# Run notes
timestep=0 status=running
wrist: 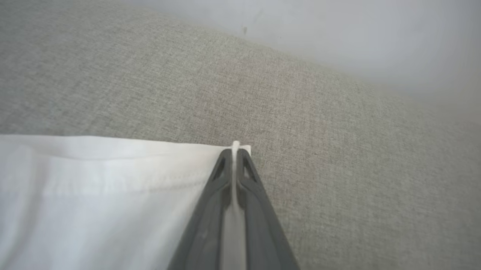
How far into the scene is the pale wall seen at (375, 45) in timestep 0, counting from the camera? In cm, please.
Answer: About 22.9 cm
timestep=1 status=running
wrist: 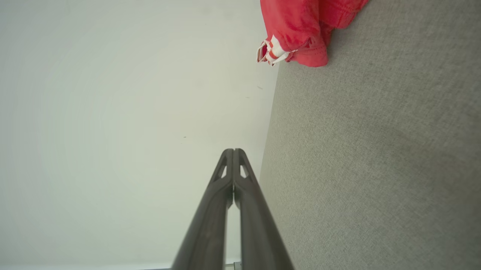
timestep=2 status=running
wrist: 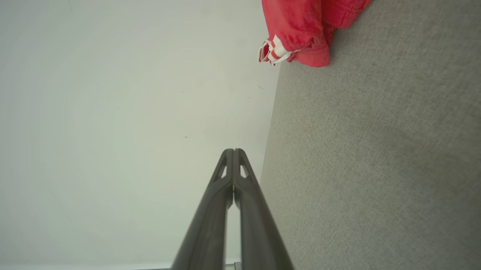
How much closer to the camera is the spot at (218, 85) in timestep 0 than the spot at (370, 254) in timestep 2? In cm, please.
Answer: 2.6 cm
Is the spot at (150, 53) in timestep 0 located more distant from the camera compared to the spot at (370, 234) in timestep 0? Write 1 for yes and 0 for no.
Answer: 1
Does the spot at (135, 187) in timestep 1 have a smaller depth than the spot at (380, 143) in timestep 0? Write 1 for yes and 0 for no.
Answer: 0
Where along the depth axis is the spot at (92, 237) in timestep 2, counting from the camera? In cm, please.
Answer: About 71.4 cm
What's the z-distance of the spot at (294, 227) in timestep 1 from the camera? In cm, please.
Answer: About 29.1 cm
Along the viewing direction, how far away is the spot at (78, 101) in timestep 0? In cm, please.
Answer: About 9.8 cm
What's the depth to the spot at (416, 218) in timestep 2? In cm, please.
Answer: About 11.2 cm
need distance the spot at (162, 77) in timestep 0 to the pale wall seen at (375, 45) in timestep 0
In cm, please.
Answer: About 26.1 cm
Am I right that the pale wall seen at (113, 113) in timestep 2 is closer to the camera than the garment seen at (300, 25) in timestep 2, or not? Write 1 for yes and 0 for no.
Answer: 0
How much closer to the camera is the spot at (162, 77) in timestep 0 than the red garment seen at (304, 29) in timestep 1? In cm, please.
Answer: 2.7 cm
